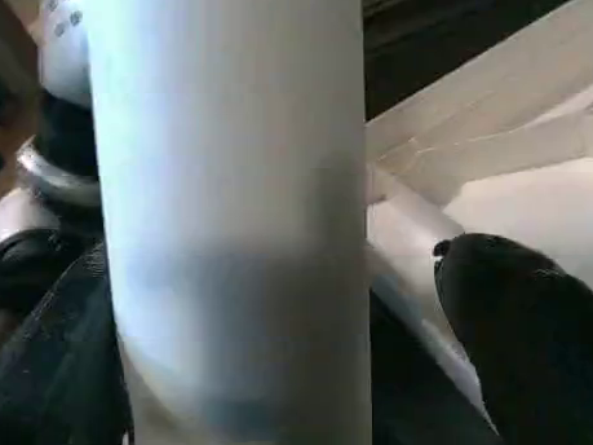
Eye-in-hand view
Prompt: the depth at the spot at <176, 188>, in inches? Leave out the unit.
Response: 2.5

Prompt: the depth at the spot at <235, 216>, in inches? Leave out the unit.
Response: 2.5

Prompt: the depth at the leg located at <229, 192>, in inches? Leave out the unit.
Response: 2.5

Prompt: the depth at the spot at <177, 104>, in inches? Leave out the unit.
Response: 2.4

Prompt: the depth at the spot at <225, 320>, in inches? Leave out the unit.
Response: 2.6

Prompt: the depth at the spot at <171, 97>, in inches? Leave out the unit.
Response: 2.4

